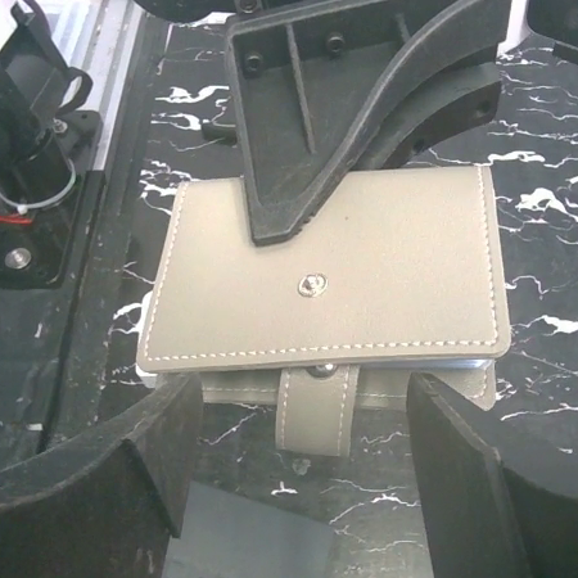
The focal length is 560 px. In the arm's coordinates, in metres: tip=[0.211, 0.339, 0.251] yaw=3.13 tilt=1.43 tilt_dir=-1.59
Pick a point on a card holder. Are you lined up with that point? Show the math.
Card holder: at (375, 292)
Where the gripper would land if lowered vertically: (303, 387)
Offset right in the image ≈ 0.019 m
Offset up in the image ≈ 0.022 m
Image right, in the arm's axes = (cos(yaw), sin(yaw)) = (cos(3.13), sin(3.13)) = (-1.000, 0.012)
Image up, in the arm's axes = (-sin(yaw), cos(yaw)) = (-0.012, -1.000)
Move = offset right × image right + offset up × image up = 0.019 × (-1.000, 0.012) + 0.022 × (-0.012, -1.000) = (-0.019, -0.022) m
Goal = tip + move = (0.211, 0.339) + (-0.019, -0.022) = (0.192, 0.317) m
Length of the move = √((-0.019)² + (-0.022)²) = 0.029 m
Lined up (within 0.02 m)? 0.029 ≥ 0.02, so no
